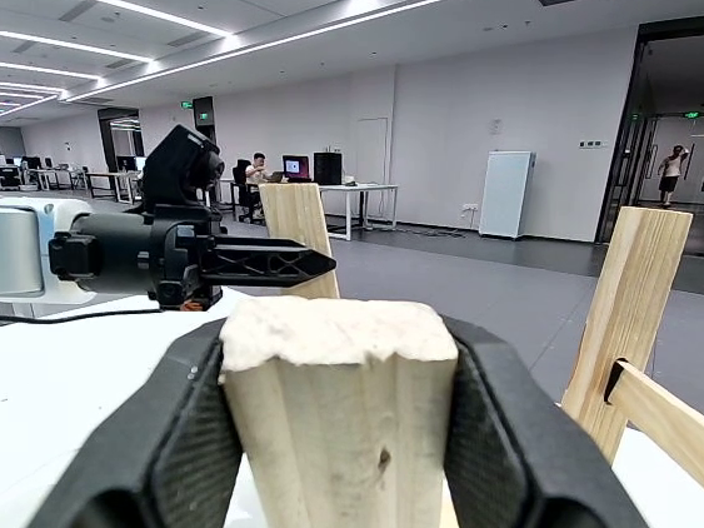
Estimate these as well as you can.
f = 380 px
Find the distance between the spot at x=414, y=507 and the camera.
[A] 8 cm
[B] 14 cm
[C] 24 cm
A
What's the z-distance of the spot at x=442, y=327 from the camera?
[A] 1 cm
[B] 3 cm
[C] 4 cm
[D] 8 cm
D
Estimate the distance from the camera to the spot at x=650, y=248.
[A] 8 cm
[B] 23 cm
[C] 5 cm
[D] 14 cm
B
does the camera sit more than 10 cm from the spot at x=423, y=378
[A] No
[B] Yes
A
